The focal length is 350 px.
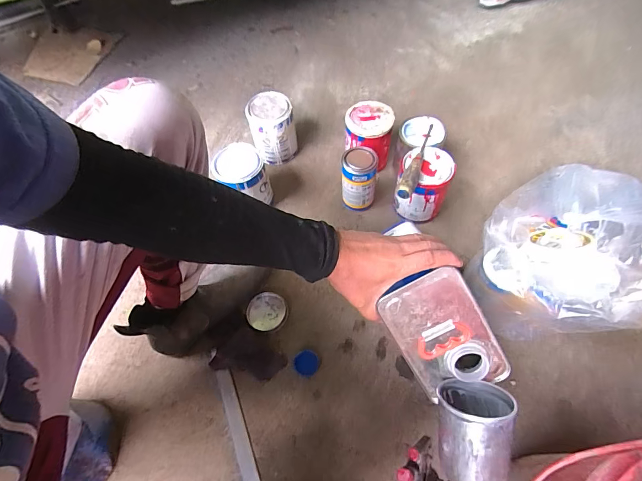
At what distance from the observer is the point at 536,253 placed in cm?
56.5

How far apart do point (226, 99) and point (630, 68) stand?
3.820 ft

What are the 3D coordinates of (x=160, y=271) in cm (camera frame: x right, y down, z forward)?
(-22.7, 4.3, 49.2)

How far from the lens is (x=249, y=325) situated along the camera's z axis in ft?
2.109

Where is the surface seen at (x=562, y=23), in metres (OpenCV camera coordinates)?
(0.769, -0.688, 1.108)

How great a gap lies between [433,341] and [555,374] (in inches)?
14.28

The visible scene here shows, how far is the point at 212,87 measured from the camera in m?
1.016

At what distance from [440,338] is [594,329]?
0.295m

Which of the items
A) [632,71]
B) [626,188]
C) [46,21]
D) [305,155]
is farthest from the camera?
[46,21]

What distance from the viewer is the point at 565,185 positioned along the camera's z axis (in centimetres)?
59.0

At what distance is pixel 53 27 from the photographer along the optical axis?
1.131m

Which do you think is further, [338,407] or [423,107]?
[423,107]

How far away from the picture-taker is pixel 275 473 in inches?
21.90

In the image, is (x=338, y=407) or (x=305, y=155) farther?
(x=305, y=155)

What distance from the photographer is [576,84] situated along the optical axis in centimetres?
96.5

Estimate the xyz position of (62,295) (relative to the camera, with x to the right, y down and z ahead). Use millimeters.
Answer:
(-249, 53, 336)

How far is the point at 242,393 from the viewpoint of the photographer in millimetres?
613

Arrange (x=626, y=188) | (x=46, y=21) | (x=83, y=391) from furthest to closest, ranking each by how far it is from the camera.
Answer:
1. (x=46, y=21)
2. (x=83, y=391)
3. (x=626, y=188)

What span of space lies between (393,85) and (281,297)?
707 mm

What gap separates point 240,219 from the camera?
1.134 ft

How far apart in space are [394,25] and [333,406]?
1.169 meters

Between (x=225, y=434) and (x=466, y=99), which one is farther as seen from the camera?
(x=466, y=99)

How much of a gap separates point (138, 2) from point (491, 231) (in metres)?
1.494
